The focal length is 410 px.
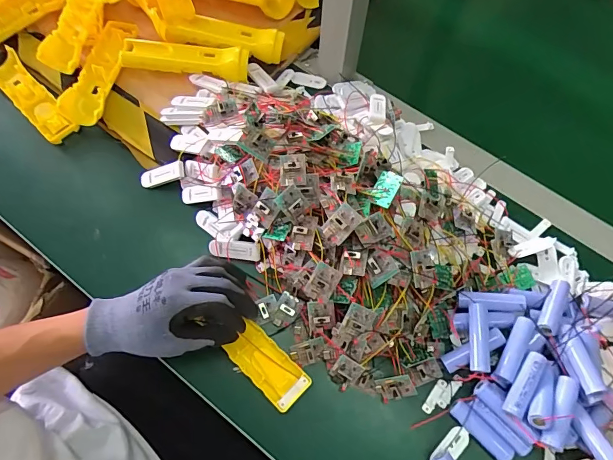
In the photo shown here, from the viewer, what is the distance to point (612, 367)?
0.421 m

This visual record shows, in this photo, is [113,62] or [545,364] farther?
[113,62]

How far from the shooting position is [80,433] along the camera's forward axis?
18.26 inches

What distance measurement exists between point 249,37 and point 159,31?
0.117 metres

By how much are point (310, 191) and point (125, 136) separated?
0.848ft

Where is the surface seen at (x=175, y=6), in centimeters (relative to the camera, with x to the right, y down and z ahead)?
(-17.0, -29.0, 53.2)

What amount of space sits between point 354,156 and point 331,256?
11.2 centimetres

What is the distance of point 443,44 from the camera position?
0.980m

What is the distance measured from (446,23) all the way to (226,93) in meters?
0.643

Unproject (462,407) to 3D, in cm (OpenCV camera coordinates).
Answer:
(15.5, 17.6, 40.7)

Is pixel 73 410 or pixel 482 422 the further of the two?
pixel 73 410

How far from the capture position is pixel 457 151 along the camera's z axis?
54.2 cm

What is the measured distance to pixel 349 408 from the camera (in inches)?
16.69

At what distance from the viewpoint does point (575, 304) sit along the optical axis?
0.433 m

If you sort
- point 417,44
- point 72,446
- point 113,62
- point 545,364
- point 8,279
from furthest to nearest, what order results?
point 417,44
point 8,279
point 113,62
point 72,446
point 545,364

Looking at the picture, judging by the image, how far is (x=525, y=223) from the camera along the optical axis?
1.617 feet

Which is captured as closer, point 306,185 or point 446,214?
point 306,185

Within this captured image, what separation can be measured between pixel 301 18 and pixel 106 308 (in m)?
0.474

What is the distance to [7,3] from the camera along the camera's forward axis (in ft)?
1.758

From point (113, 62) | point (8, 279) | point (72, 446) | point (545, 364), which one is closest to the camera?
point (545, 364)

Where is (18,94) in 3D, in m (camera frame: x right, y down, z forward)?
(-0.360, -0.169, 0.512)

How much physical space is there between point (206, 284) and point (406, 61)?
2.892 ft

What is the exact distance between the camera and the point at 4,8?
0.532m
